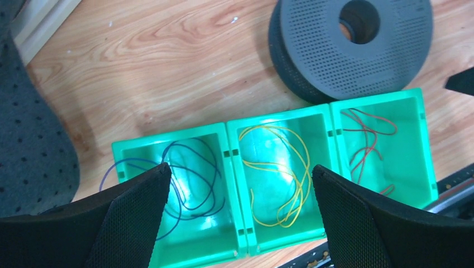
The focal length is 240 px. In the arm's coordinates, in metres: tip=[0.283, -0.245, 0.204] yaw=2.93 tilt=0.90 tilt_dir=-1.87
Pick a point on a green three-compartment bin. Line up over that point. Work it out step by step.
Green three-compartment bin: pixel (206, 151)
Going straight down, the gripper lands at: (228, 155)
Offset right in the image ~ -0.026 m
Offset up in the image ~ 0.002 m
Image right, in the arm's axes = (cos(yaw), sin(yaw)) = (cos(2.93), sin(2.93)) = (-0.978, 0.210)
Image up, in the arm's axes = (-sin(yaw), cos(yaw)) = (-0.210, -0.978)
Move = offset right * image right + offset up * image up = -0.026 * (-0.978, 0.210) + 0.002 * (-0.210, -0.978) = (0.025, -0.007) m
New position = tip + move = (0.283, -0.245) + (0.025, -0.007) = (0.308, -0.252) m
Length of the move = sqrt(0.025**2 + (-0.007)**2) = 0.026 m
Lined up already (within 0.02 m)? 0.026 >= 0.02, so no
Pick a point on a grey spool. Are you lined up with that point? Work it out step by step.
Grey spool: pixel (331, 67)
Going straight down, the gripper lands at: (228, 155)
Offset right in the image ~ 0.121 m
Offset up in the image ~ 0.107 m
Image right, in the arm's axes = (cos(yaw), sin(yaw)) = (cos(2.93), sin(2.93)) = (-0.978, 0.210)
Image up, in the arm's axes = (-sin(yaw), cos(yaw)) = (-0.210, -0.978)
Move = offset right * image right + offset up * image up = 0.121 * (-0.978, 0.210) + 0.107 * (-0.210, -0.978) = (-0.141, -0.079) m
New position = tip + move = (0.283, -0.245) + (-0.141, -0.079) = (0.142, -0.324) m
Length of the move = sqrt((-0.141)**2 + (-0.079)**2) = 0.162 m
Lined up (within 0.02 m)? 0.162 >= 0.02, so no
